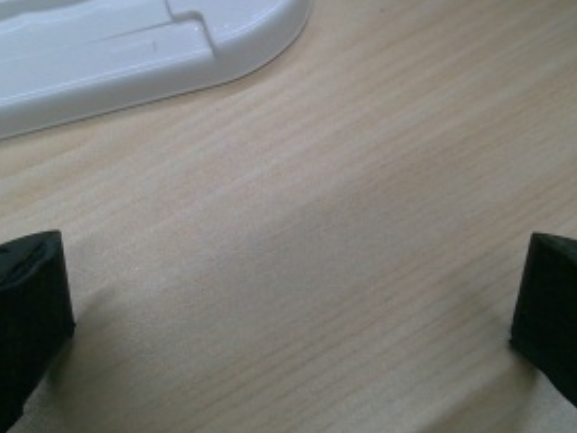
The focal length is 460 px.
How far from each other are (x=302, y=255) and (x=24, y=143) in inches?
3.09

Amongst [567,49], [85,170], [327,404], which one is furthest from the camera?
[567,49]

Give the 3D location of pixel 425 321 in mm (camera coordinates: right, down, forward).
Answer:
(30, 23, 103)

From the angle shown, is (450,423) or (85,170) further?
(85,170)

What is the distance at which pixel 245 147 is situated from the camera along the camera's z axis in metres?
0.120

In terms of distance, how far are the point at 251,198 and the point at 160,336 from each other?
39 millimetres

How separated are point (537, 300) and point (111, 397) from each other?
0.083m

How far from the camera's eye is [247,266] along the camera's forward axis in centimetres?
10.5

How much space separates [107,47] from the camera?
11.9 centimetres

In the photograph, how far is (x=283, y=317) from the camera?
101 mm

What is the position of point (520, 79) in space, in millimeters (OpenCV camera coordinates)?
(66, -39, 137)

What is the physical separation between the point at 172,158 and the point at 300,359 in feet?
0.194

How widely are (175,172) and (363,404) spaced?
0.069m

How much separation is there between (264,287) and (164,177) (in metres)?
0.038

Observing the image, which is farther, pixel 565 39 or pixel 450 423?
pixel 565 39

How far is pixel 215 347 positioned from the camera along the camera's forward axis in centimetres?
9.7

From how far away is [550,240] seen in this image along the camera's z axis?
82mm

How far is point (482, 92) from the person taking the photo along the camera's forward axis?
0.134 m

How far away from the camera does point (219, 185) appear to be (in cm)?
11.5

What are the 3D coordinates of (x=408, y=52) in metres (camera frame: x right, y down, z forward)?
(0.035, -0.048, 0.139)

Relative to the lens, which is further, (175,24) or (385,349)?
(175,24)

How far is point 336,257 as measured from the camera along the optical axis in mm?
108

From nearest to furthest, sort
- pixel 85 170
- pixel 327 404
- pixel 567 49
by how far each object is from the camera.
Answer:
pixel 327 404, pixel 85 170, pixel 567 49
